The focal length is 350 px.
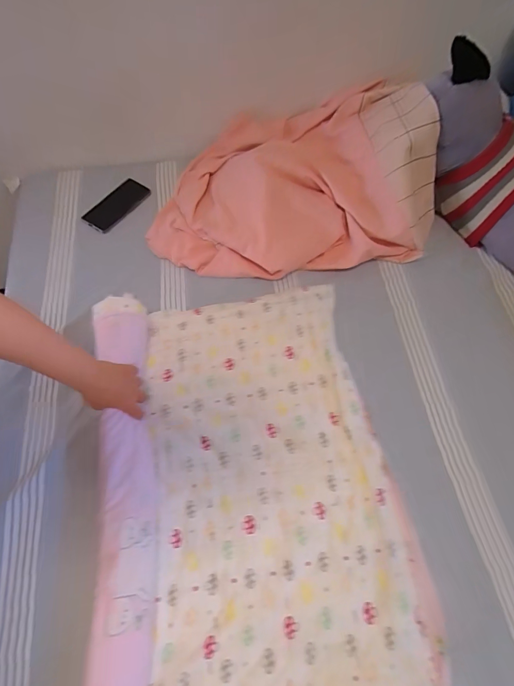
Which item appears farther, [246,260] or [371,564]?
[246,260]

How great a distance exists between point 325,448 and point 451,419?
0.25m

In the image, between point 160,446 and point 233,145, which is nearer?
point 160,446

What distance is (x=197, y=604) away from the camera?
0.50 m

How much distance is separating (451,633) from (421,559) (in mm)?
125

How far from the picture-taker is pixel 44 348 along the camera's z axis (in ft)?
1.37

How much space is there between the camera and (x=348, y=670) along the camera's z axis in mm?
470

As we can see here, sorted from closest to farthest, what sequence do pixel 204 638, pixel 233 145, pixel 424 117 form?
pixel 204 638 → pixel 424 117 → pixel 233 145

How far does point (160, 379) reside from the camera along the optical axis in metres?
0.65

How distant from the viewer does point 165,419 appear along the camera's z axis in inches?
24.10

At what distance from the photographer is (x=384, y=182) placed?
0.72m

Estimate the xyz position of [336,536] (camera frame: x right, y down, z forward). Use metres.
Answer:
(0.122, 0.299, 0.536)

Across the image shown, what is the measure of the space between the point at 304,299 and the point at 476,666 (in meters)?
0.63

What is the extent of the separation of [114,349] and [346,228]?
0.54m

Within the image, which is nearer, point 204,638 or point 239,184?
point 204,638

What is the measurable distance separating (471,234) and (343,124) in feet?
1.28

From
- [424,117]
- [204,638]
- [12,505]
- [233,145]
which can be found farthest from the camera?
[233,145]

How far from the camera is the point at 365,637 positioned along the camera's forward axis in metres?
0.48

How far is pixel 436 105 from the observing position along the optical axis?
0.67m

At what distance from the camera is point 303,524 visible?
0.54m

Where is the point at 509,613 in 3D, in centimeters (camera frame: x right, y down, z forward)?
(37.2, 39.9, 51.2)

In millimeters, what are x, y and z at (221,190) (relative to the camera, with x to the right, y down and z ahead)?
(-78, -335, 766)

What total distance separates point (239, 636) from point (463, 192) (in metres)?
0.90
